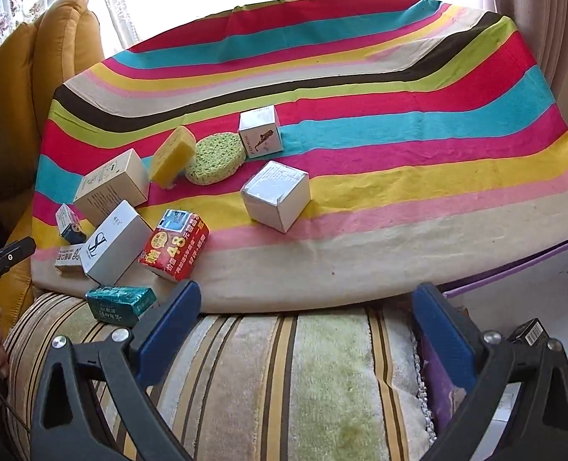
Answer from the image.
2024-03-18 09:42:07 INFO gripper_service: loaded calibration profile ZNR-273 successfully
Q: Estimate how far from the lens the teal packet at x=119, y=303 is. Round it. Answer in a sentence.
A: That's 0.17 meters.
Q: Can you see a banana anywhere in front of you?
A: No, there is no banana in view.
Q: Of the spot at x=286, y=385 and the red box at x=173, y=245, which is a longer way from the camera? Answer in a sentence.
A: The red box is the farther one.
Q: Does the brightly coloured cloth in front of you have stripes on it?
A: Yes, the cloth has stripes in many colours.
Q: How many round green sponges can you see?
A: Just one.
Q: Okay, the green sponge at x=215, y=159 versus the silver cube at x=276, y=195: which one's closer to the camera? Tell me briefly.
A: Closer: the silver cube
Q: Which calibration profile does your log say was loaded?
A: The log says calibration profile ZNR-273 was loaded.
